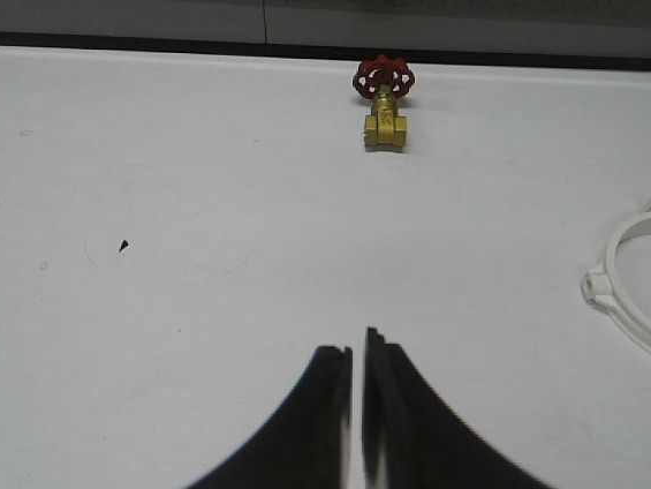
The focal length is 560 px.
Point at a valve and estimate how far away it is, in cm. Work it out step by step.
Position in the image: (383, 80)
Endpoints: (383, 55), (383, 143)
Size in the image = 143 - 55 = 88 px
Real size ≈ 7.3 cm
Distance = focal length · real size / size in the image = 560 · 7.3 / 88 = 46.5 cm
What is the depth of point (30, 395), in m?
0.329
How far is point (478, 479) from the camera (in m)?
0.067
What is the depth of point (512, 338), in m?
0.370
